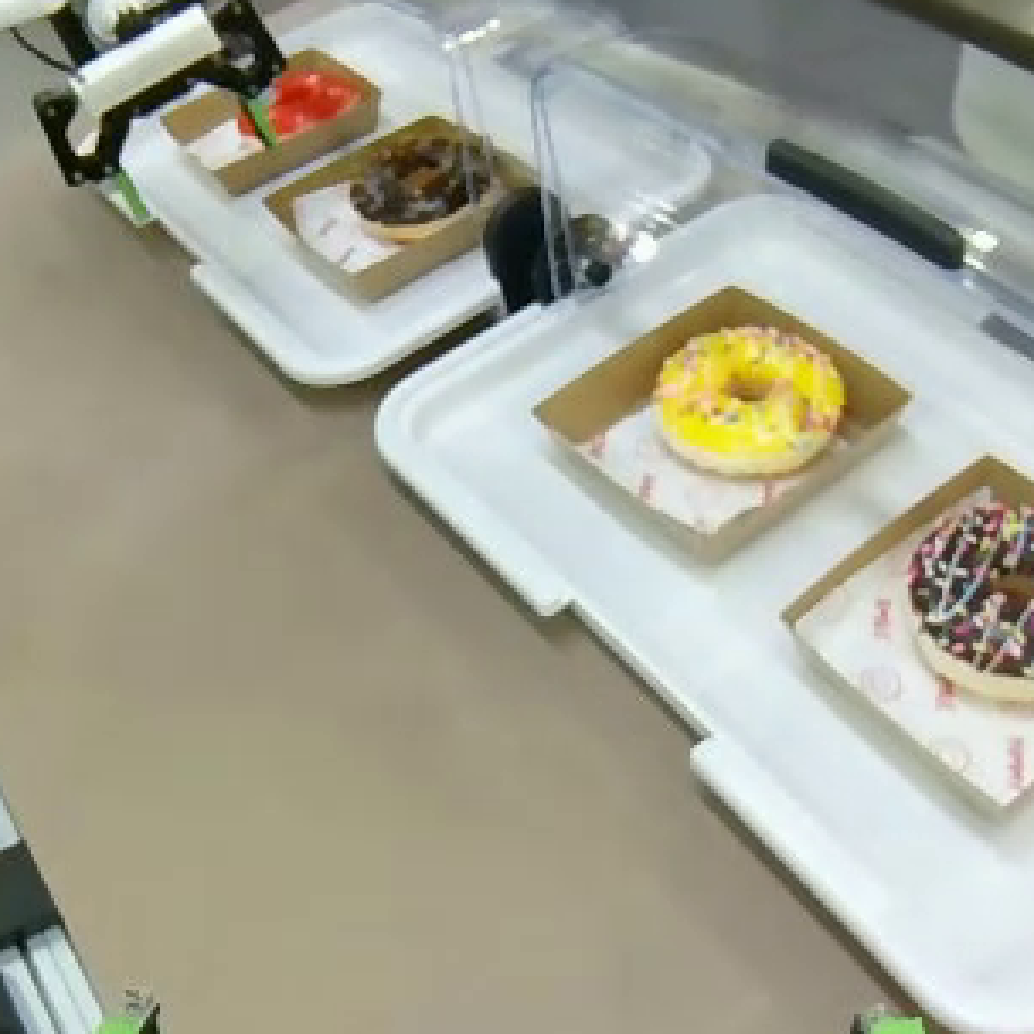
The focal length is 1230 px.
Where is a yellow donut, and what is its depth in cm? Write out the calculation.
Location: (753, 403)
Edges: (658, 401), (841, 401)
Span in the image = 841 − 658 = 183 px
Real span ≈ 9.1 cm
Distance from the camera = focal length × real span / span in the image = 1230 × 9.1 / 183 = 61.2 cm
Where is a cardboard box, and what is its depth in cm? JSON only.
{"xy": [712, 515], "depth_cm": 57.5}
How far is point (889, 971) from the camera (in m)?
0.44
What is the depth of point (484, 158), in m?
0.68
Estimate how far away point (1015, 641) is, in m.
0.47
